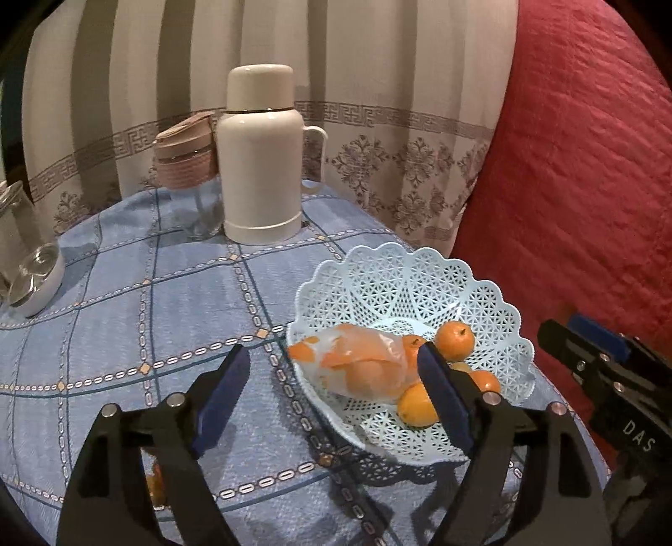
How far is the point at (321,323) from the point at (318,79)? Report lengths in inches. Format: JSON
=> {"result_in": 20.7}
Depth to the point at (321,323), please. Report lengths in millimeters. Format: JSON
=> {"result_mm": 224}
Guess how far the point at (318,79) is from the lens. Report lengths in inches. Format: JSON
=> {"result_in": 17.6}
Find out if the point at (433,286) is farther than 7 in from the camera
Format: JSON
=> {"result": true}
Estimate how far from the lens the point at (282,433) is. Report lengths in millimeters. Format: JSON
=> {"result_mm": 169}
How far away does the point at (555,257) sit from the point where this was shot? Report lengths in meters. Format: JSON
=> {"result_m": 0.643}
